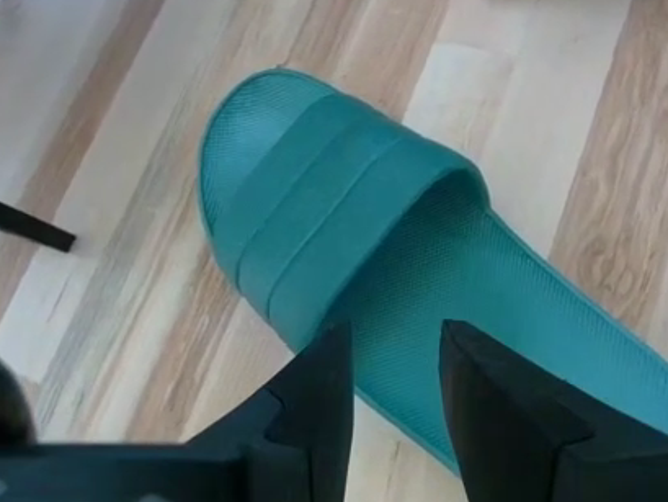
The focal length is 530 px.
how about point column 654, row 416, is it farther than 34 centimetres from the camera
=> No
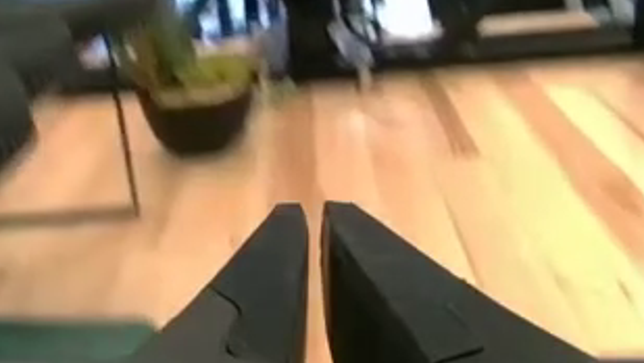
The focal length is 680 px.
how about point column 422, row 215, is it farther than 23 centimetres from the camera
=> Yes
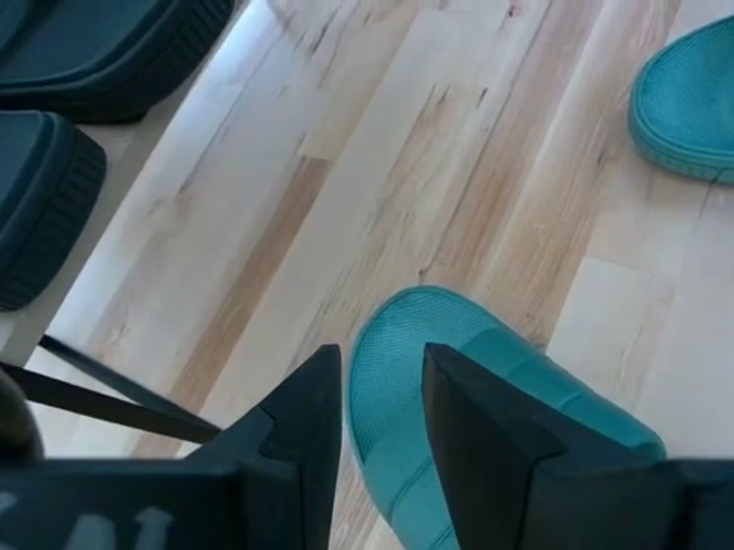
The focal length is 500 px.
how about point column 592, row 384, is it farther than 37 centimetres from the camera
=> No
